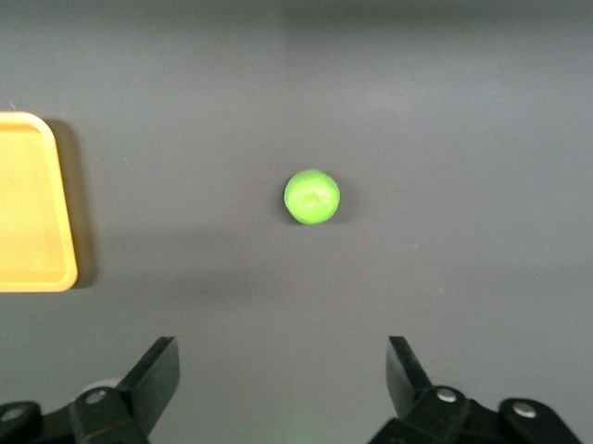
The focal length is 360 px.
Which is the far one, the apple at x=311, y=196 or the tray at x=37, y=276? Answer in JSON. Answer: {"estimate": "tray"}
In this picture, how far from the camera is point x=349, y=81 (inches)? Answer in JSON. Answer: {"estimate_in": 19.6}
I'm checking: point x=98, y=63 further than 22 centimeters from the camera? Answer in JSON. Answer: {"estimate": true}
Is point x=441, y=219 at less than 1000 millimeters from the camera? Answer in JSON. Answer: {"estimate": true}
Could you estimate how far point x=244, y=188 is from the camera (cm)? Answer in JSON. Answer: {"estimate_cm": 53.6}
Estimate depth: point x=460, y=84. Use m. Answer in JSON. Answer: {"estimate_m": 0.497}
